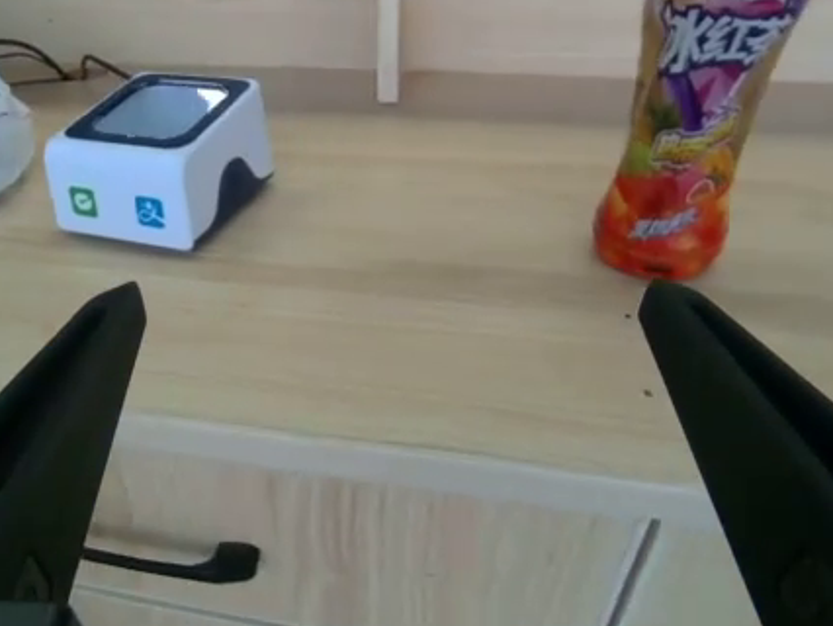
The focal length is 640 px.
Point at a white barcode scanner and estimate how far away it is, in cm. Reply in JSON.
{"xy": [161, 159], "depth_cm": 33.5}
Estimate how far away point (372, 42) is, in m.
0.62
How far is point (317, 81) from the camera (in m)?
0.61
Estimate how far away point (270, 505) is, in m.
0.27
